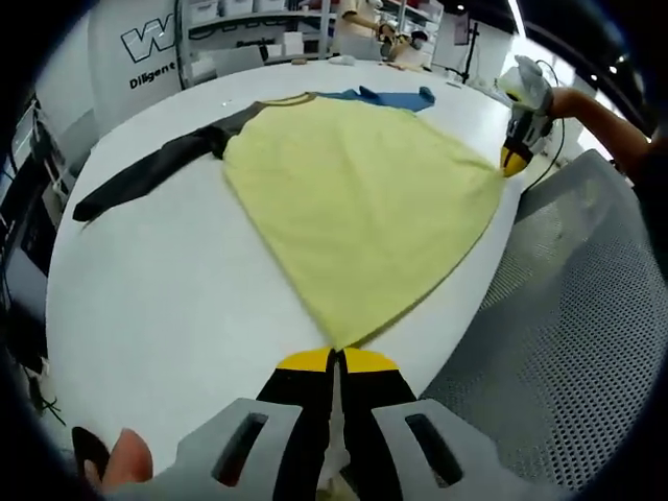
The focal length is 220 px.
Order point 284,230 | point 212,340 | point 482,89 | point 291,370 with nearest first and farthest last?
point 291,370 → point 212,340 → point 284,230 → point 482,89

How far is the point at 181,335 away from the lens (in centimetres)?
11.5

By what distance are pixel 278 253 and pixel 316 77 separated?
67.9 cm

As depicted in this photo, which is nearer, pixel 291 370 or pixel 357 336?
pixel 291 370

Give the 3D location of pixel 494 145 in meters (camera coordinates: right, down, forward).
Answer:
(0.344, -0.232, 0.360)

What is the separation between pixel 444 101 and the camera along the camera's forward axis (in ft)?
1.733

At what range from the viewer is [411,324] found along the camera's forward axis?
0.137 metres

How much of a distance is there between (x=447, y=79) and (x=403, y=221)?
174.7 cm

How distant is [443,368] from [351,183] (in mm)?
180

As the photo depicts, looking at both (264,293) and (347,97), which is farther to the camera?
(347,97)

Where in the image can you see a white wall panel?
[115,51]

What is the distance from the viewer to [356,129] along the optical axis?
0.288 metres

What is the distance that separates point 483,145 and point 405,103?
202 millimetres

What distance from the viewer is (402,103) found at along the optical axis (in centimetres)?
41.3

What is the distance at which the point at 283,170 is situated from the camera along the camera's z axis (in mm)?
216

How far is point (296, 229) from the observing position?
0.567ft

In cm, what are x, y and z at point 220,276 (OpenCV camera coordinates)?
(-8.6, 1.9, 14.5)

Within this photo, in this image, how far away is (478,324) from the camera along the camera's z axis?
13.7 cm
